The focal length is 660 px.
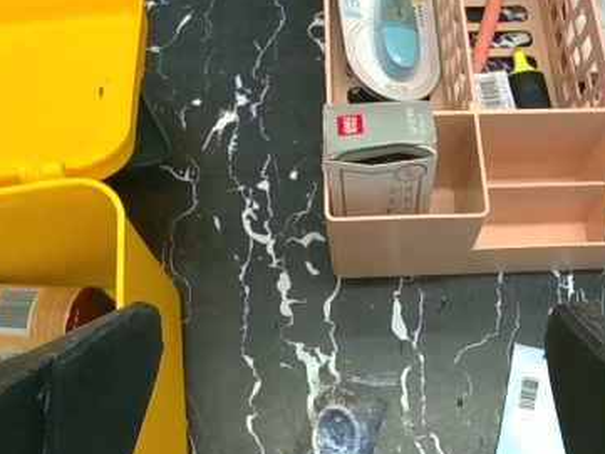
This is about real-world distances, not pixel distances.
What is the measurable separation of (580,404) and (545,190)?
0.874ft

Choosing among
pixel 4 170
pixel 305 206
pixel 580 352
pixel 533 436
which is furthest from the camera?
pixel 305 206

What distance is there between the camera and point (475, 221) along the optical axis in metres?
0.336

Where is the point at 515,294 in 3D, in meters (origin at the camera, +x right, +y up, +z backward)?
(0.134, -0.042, -0.400)

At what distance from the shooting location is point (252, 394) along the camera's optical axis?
15.37 inches

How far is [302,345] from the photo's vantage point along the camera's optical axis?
39.9 cm

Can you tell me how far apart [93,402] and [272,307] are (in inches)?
11.64

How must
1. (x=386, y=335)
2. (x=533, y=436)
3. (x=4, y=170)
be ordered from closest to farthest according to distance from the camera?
(x=4, y=170)
(x=533, y=436)
(x=386, y=335)

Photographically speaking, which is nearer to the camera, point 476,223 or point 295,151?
point 476,223

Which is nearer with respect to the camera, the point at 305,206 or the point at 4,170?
the point at 4,170

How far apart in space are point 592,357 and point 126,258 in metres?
0.229

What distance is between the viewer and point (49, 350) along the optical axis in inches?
4.42

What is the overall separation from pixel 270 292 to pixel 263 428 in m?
0.082

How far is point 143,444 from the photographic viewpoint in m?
0.303

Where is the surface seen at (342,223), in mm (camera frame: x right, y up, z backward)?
(21, 2, -338)

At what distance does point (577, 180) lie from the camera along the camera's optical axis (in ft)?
1.320

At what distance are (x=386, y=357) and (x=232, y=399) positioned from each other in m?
0.093

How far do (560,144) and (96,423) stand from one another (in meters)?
0.328

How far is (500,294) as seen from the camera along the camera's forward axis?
40.1cm

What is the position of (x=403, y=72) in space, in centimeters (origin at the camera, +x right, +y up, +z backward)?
(6.9, 10.4, -44.3)

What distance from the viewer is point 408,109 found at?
0.322 meters

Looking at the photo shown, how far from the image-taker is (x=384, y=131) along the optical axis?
1.040 feet
